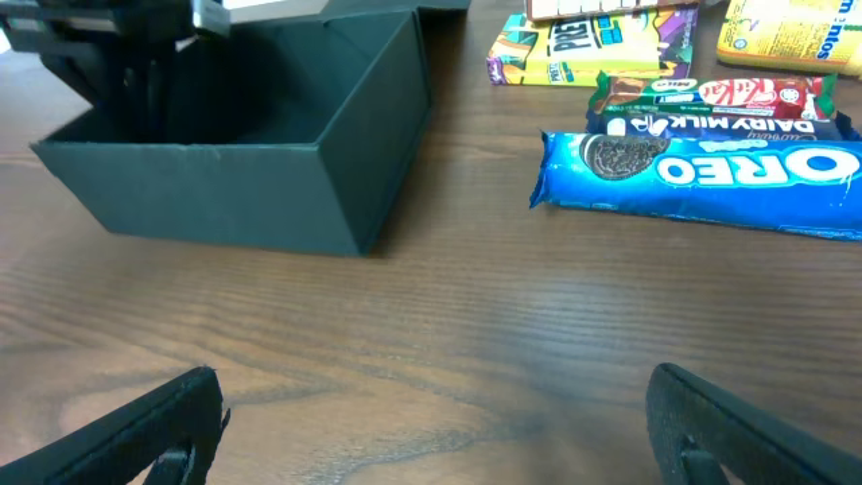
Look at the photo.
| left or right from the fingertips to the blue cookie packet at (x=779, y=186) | right |
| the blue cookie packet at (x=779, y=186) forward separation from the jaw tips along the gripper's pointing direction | 5.2in |
